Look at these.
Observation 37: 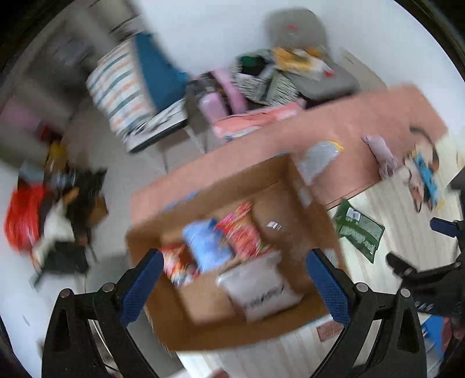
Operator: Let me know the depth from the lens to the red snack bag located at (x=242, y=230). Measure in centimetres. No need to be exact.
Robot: 34 cm
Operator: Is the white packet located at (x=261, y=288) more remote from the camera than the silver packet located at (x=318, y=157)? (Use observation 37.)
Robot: nope
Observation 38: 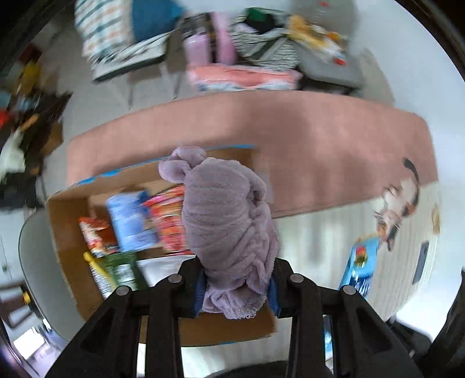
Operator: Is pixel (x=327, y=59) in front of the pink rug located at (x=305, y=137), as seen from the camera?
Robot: nope
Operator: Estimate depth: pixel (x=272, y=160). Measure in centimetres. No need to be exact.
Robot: 29 cm
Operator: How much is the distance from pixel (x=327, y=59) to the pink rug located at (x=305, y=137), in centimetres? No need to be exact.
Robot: 74 cm
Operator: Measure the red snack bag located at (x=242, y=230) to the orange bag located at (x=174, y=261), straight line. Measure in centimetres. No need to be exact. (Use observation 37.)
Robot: 15 cm
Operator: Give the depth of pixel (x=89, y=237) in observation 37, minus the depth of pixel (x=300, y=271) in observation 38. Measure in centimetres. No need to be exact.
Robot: 110 cm
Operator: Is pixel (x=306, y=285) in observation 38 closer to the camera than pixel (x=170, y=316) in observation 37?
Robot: yep
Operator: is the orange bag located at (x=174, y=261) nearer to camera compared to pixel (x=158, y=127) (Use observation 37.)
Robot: yep
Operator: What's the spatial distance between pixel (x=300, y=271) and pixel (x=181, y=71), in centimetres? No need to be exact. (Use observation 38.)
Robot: 132 cm
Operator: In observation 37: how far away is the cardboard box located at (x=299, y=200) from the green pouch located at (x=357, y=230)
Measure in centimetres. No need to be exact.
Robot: 14 cm
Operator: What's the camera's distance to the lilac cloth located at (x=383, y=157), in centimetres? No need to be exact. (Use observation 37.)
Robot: 30 cm
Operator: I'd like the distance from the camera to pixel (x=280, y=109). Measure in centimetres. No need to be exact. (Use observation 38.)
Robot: 29 cm
